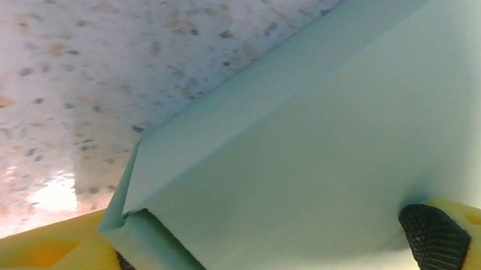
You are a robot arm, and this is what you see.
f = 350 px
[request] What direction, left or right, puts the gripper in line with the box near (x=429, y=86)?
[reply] right
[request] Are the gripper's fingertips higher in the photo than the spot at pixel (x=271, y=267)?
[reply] yes
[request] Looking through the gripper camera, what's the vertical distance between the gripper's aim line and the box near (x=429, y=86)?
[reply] 1.5 inches up
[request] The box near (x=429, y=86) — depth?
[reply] 3.1 inches
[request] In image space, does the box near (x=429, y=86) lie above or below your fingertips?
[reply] above
